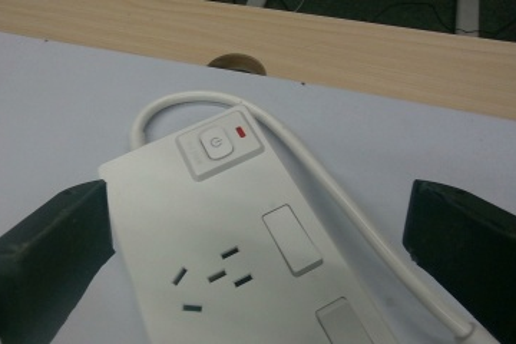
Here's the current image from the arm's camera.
- Do you think the rounded square power button is too wide for the gripper fingers if they open to 30 millimetres?
A) Yes
B) No
- B
- Vertically in the image, from the white power strip to the rounded square power button: up or down?
A) up
B) down
- A
